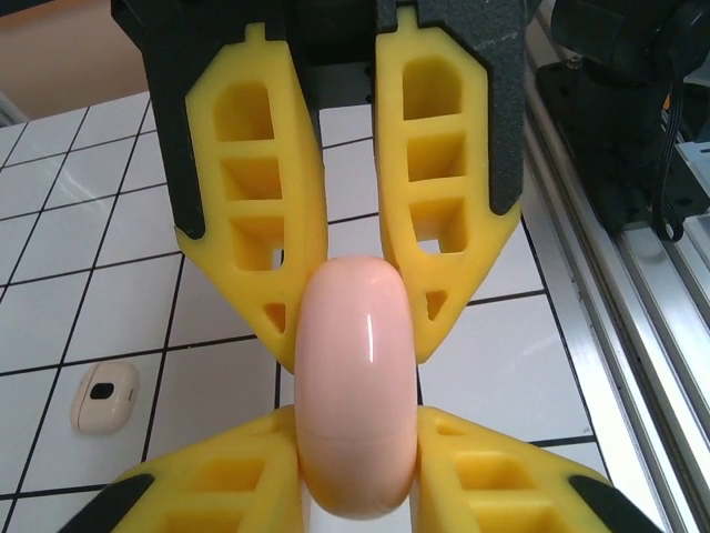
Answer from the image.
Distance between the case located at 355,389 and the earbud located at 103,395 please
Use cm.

32.2

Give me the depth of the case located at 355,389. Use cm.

6.5

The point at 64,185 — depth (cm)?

51.8

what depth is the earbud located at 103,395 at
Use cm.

31.9

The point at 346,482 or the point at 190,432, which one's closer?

point at 346,482

